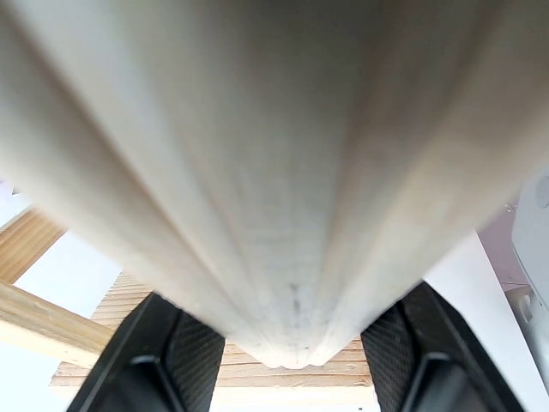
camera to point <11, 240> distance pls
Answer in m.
about 0.145 m
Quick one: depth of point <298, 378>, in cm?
about 11.0 cm
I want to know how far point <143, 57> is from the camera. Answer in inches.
about 1.3 in
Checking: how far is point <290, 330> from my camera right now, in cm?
about 6.9 cm
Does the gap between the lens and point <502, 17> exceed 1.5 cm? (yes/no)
yes
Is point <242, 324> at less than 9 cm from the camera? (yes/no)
yes
